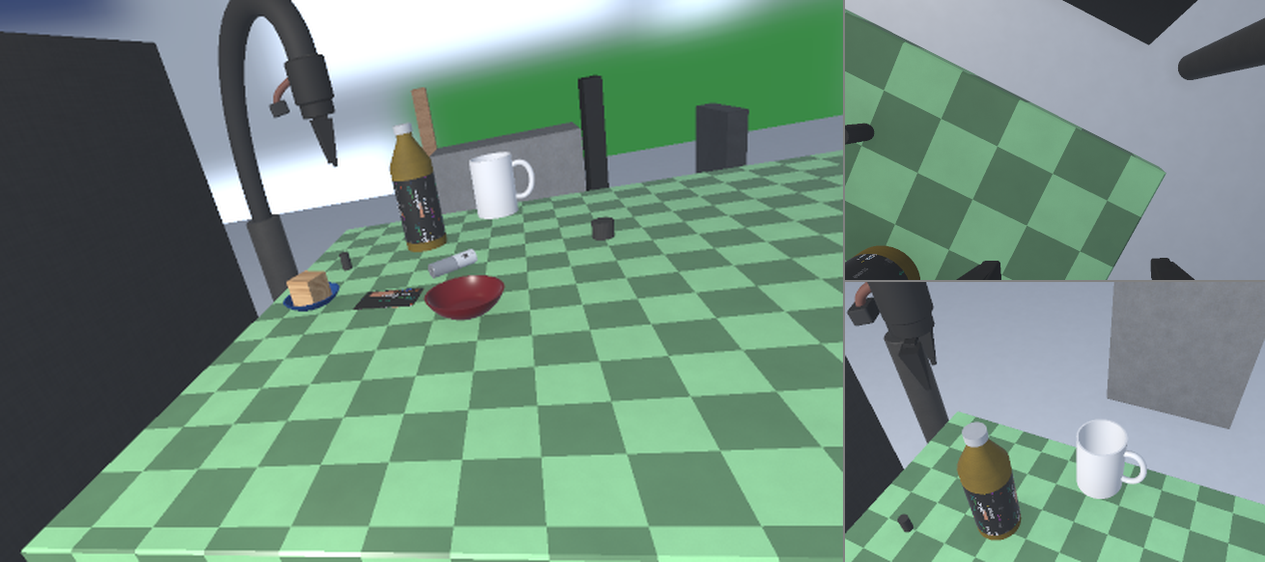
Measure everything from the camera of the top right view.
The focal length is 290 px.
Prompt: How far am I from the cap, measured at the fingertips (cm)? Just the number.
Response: 22.7

